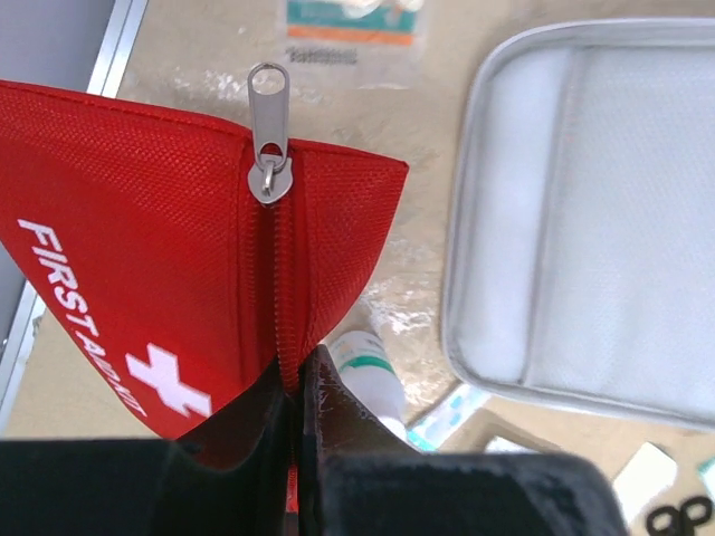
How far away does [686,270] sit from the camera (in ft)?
1.026

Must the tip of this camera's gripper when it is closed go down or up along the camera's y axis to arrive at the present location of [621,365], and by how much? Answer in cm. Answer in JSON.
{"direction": "down", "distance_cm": 4.1}

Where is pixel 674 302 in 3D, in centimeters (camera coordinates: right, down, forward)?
(20.4, 2.2, 31.9)

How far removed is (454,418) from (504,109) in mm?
239

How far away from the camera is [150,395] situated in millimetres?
169

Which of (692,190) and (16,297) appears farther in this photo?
(16,297)

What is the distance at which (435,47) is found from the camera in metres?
0.314

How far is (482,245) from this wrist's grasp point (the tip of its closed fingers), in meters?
0.223

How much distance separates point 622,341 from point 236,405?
0.316 m

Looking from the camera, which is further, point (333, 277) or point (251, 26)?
point (251, 26)

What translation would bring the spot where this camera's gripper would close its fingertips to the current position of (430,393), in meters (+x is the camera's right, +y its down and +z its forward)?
(0.074, 0.074, 0.241)

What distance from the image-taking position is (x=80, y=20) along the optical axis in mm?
271

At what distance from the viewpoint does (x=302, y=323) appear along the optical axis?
11.9 cm

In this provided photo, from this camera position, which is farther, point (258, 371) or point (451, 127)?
point (451, 127)

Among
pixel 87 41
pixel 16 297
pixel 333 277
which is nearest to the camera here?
pixel 333 277

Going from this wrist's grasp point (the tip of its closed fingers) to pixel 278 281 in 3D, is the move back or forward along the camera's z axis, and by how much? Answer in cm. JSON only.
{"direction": "back", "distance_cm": 3.5}

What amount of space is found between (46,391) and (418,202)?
30.9 cm

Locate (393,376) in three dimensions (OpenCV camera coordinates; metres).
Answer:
(0.023, 0.071, 0.313)

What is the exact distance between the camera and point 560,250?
33.0cm

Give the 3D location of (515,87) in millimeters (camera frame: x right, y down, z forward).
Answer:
(99, -114, 309)

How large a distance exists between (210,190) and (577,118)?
0.903 feet

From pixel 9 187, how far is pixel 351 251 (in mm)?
94

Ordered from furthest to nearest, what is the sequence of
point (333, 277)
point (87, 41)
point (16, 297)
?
point (16, 297) > point (87, 41) > point (333, 277)

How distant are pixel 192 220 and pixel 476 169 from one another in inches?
10.04

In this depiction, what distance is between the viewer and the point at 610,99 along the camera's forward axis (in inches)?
11.81

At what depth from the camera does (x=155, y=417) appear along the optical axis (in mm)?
177

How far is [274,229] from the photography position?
4.22 inches
